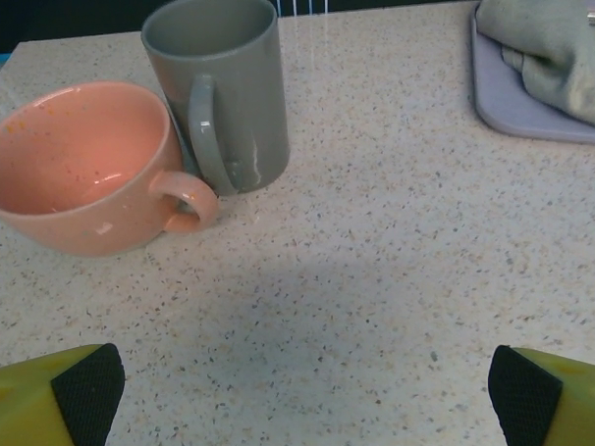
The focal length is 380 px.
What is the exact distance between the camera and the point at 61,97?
10.11 inches

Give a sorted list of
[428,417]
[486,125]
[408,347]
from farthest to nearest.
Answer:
[486,125] → [408,347] → [428,417]

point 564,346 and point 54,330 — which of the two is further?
point 54,330

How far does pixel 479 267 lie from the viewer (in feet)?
0.804

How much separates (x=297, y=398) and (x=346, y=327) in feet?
0.161

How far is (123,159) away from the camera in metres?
0.283

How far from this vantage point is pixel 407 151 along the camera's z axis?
31.0 centimetres

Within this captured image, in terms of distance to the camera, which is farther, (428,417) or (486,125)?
(486,125)

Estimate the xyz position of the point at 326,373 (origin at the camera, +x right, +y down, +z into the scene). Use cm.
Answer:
(1.6, 8.5, 21.3)

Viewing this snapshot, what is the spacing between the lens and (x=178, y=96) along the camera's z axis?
22.3cm

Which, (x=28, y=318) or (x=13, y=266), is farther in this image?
(x=13, y=266)

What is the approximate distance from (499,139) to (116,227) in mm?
293

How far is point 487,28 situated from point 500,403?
0.400 meters

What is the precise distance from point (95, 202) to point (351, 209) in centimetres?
16.5

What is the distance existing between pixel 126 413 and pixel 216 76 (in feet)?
0.628

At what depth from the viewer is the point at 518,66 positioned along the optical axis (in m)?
0.349

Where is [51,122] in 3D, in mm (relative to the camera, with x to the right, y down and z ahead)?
(-167, -69, 259)

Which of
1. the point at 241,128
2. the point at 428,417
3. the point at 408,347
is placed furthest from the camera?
the point at 241,128

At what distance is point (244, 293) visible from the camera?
9.69 inches

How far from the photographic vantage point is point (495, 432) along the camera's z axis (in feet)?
0.625

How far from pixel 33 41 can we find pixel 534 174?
562 mm

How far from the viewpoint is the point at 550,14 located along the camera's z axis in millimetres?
333

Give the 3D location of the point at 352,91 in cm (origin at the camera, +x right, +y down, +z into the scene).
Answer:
(5.2, -12.4, 36.0)
